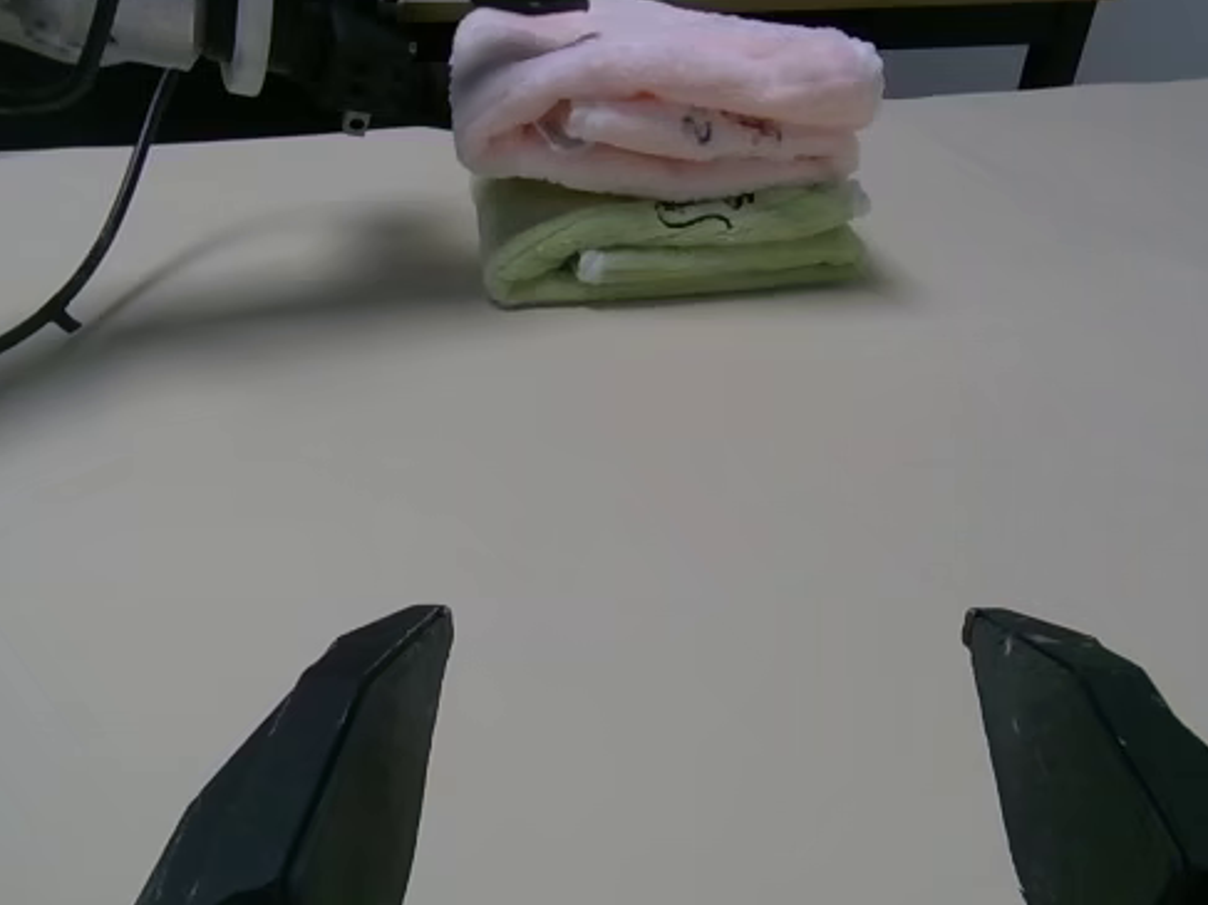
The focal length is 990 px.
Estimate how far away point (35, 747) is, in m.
0.228
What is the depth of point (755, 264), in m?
0.452
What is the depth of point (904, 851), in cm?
21.5
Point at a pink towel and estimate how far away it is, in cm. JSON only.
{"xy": [623, 97], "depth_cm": 40.1}
